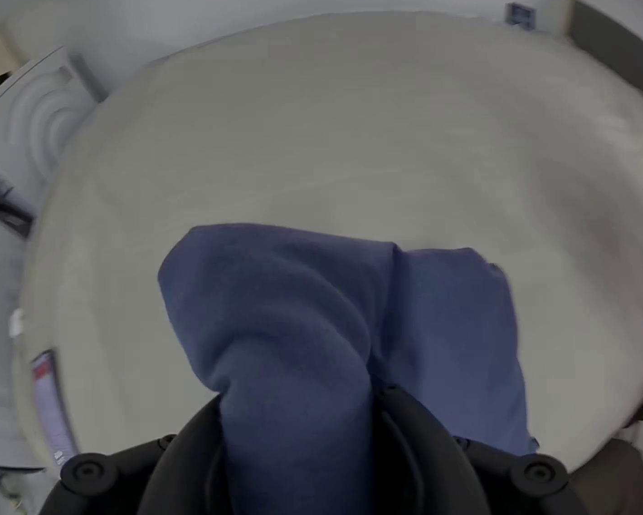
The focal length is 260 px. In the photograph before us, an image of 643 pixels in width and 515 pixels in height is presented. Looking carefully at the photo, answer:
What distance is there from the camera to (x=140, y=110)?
39.0 cm

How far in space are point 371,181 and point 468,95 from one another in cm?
22.8

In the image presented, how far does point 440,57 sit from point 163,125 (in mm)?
486

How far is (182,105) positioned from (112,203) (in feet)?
0.678

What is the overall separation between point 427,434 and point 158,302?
224 millimetres

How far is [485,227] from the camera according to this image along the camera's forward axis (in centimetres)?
18.6

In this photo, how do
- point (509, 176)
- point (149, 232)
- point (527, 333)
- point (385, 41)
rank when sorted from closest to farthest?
point (527, 333), point (509, 176), point (149, 232), point (385, 41)

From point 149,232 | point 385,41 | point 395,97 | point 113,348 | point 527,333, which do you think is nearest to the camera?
point 527,333

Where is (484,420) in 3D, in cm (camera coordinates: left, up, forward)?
(-11.4, -11.2, 13.1)

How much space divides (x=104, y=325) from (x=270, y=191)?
22.0cm

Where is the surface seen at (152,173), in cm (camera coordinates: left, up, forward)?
(21.7, 11.0, 27.5)

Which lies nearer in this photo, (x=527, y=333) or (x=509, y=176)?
(x=527, y=333)

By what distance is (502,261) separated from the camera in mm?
172

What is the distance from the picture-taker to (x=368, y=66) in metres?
0.323

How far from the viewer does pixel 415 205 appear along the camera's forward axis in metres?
0.203

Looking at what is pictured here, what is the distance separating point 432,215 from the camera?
0.197 m

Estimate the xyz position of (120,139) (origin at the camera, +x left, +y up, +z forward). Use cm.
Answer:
(36.6, 22.0, 34.6)

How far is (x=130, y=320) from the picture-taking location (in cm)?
19.4

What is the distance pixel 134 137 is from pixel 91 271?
25.1cm

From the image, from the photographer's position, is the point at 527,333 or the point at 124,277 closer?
the point at 527,333

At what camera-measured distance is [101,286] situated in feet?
0.703

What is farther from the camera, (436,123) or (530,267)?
(436,123)

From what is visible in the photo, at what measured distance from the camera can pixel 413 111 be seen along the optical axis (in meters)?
0.260
